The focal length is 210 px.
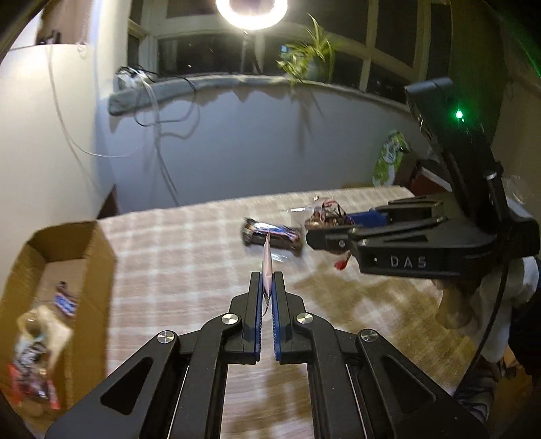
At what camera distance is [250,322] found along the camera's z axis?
0.080 m

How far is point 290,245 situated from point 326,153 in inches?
25.23

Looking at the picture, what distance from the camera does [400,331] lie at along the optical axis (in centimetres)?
18.0

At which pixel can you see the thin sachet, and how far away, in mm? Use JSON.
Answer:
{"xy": [267, 260], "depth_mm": 132}

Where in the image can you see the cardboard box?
(85, 257)

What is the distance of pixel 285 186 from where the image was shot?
32.76 inches

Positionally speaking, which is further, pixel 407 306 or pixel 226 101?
pixel 226 101

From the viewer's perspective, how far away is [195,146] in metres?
0.627

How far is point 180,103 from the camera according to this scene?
52.0 cm

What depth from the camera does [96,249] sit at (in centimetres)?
17.3

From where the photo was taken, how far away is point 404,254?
8.5cm

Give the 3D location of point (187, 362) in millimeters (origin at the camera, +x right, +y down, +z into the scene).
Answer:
(-30, 52, 62)

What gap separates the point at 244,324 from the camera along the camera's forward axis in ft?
0.260

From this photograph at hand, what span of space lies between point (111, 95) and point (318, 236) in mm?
711

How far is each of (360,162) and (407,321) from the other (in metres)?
0.814

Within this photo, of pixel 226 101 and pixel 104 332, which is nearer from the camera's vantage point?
pixel 104 332

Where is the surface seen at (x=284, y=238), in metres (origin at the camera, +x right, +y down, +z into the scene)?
(0.022, 0.018, 0.262)

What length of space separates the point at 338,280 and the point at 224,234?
163 mm

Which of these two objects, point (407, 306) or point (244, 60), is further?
point (244, 60)
